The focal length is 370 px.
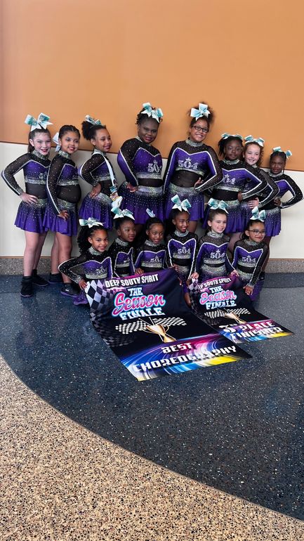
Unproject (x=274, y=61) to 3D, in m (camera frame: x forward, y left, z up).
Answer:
(3.22, -1.06, 1.82)

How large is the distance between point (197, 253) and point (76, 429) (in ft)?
5.96

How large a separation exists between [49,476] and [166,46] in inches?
116

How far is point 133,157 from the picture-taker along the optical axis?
9.11 feet

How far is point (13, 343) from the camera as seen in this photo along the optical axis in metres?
2.02

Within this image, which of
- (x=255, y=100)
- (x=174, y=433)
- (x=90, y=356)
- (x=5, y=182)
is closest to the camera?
(x=174, y=433)

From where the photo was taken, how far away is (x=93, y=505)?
3.73 feet

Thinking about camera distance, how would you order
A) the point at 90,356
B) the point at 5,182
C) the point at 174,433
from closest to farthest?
1. the point at 174,433
2. the point at 90,356
3. the point at 5,182

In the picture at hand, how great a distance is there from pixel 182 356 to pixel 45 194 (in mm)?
1533

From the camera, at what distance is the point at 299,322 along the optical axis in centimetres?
264

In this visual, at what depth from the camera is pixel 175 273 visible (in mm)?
2670

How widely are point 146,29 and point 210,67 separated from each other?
0.60 m

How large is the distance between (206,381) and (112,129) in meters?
2.03

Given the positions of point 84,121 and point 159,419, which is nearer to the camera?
point 159,419

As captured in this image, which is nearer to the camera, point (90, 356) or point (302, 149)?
point (90, 356)

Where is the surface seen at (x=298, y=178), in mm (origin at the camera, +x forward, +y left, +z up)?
(3641, -1442, 907)

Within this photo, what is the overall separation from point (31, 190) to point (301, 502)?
237cm

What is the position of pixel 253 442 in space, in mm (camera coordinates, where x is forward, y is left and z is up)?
(1475, -405, -683)

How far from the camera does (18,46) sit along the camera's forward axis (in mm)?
2566

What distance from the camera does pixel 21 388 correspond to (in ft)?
5.42

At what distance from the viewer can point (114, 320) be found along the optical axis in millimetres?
2365

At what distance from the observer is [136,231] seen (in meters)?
2.97
